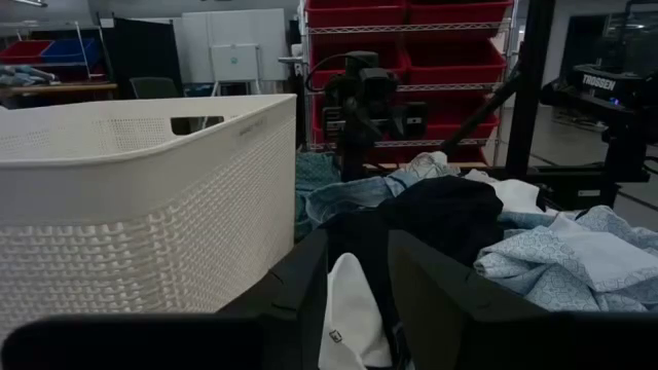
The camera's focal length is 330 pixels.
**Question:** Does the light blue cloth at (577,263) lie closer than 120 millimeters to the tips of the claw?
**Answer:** No.

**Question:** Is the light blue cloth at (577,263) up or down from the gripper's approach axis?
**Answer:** down

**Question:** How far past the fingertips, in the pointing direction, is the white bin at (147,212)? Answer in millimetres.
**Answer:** 30

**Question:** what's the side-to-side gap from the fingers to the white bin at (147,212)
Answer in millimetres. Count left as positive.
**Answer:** 87

